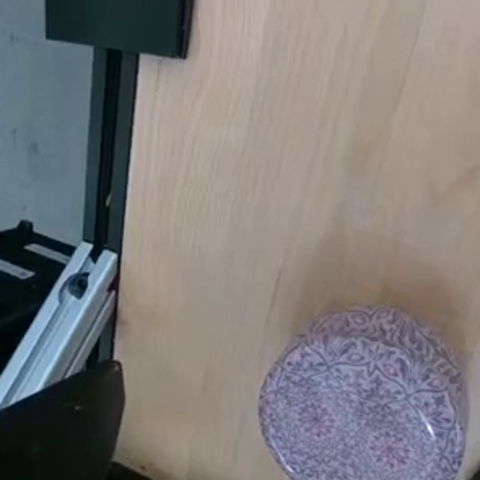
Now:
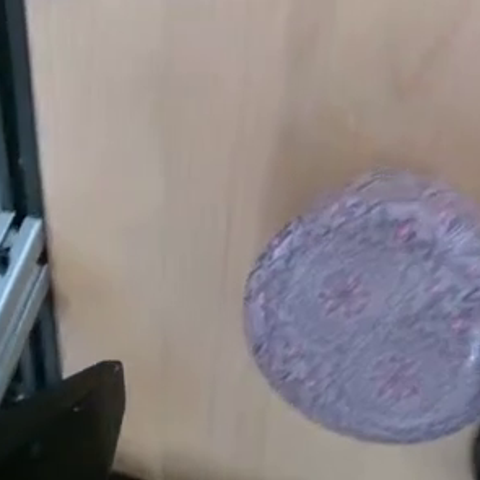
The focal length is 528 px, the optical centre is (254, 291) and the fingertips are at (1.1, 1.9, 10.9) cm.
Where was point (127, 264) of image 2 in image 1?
[186, 301]
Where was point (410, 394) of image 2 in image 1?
[400, 464]
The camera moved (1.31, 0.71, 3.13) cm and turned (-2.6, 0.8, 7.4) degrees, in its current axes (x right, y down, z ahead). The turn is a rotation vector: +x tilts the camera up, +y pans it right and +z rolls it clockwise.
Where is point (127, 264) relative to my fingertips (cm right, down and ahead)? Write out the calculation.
In image 1: (186, 301)
Lens distortion: small
Corrected for the turn = (186, 301) rotated by (2.6, -0.8, -7.4) degrees = (179, 286)
Parallax in x = 179 - 127 = 52 px
Pixels from centre = 179 - 254 = -75 px
Depth = (focal length · move right - pixels from centre · move ahead) / parallax = (528 · 1.31 - (-75) · 3.13) / 52 = (691.68 - (-234.75)) / 52 = 926.43 / 52 = 17.8 cm
Right of the camera = (x - centre x) · depth / focal length = (127 - 254) · 17.8 / 528 = -4.3 cm
Down from the camera = (y - centre y) · depth / focal length = (264 - 291) · 17.8 / 528 = -0.9 cm
From the fingertips = (right, down, depth) - fingertips = (-4.3, -0.9, 17.8) - (1.1, 1.9, 10.9) = (-5.4, -2.8, 6.9) cm
Between the fingers? no
